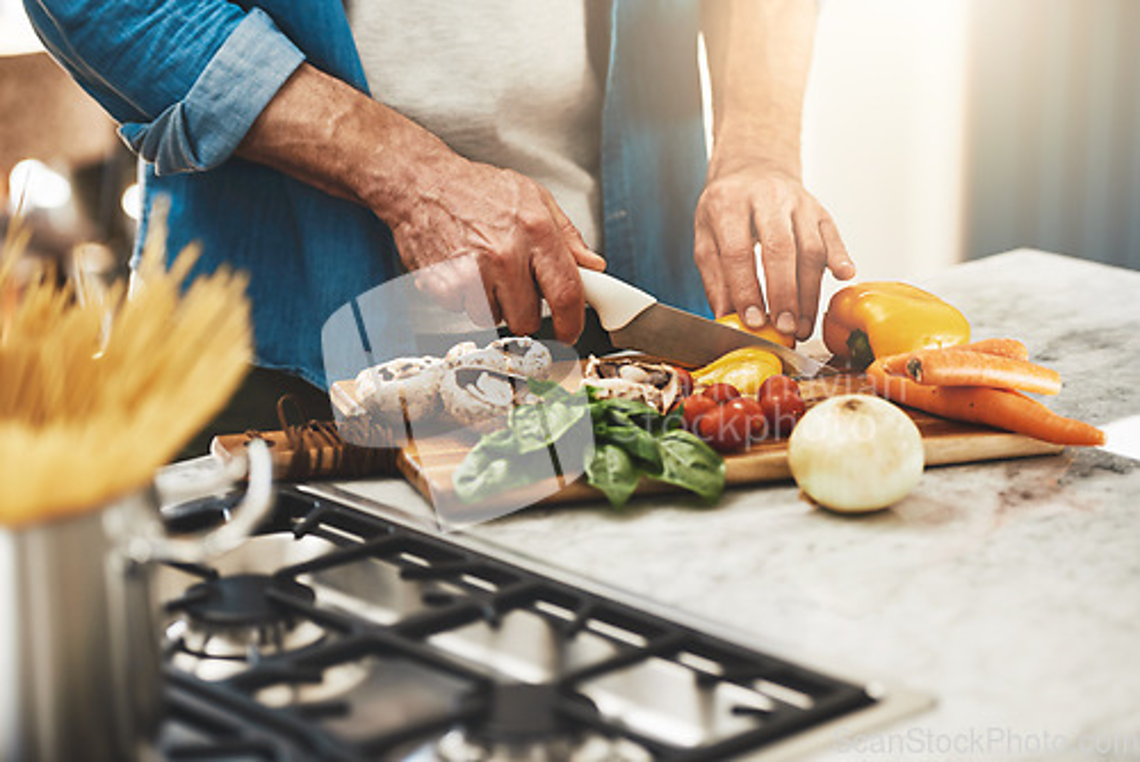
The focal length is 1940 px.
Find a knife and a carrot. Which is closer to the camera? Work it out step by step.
Knife: at (673, 327), depth ≈ 138.4 cm
Carrot: at (986, 409), depth ≈ 124.0 cm
Compare the depths: 124.0 < 138.4
Closer: carrot
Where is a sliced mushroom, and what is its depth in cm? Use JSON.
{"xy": [482, 393], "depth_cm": 124.0}
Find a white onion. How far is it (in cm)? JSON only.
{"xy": [856, 455], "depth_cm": 112.9}
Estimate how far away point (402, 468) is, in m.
1.221
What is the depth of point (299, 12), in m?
1.426
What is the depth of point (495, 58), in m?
1.574
